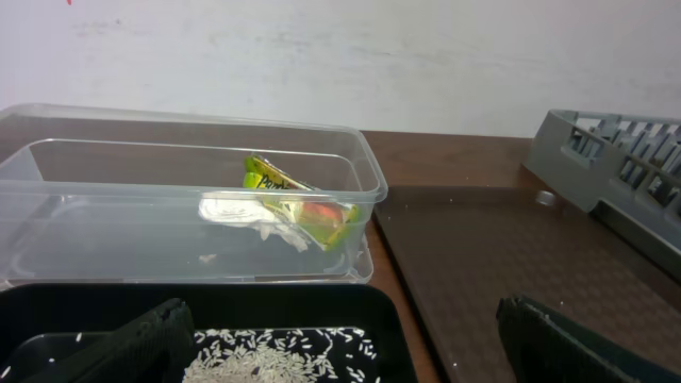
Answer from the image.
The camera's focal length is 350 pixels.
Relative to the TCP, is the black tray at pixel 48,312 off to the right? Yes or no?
No
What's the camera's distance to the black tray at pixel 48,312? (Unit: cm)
23.3 cm
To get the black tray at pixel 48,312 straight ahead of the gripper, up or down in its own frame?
Down
